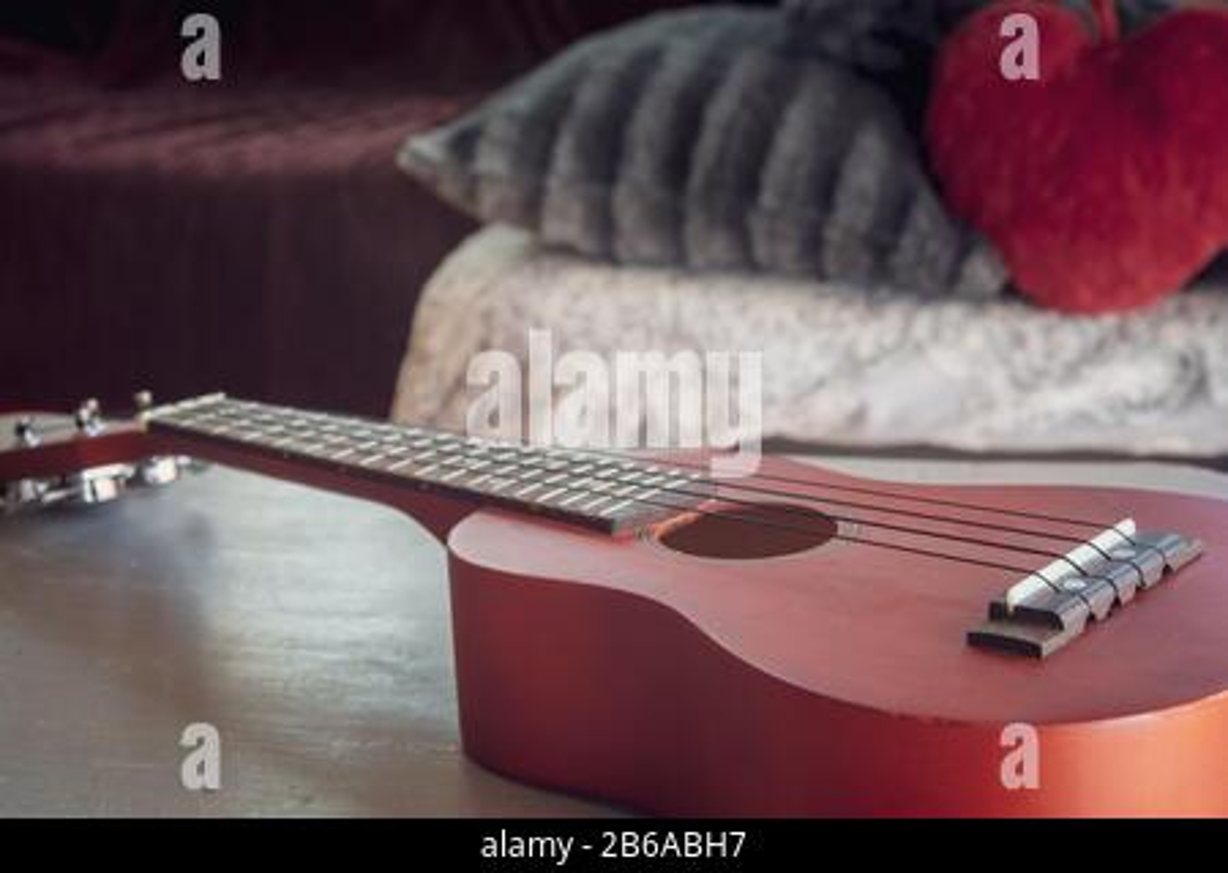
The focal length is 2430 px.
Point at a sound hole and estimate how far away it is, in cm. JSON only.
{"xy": [749, 533], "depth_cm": 67.8}
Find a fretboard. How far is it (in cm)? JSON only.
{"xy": [448, 462], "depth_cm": 72.4}
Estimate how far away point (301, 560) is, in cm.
77.7
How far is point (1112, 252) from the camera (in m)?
0.936
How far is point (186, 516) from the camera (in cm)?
82.4
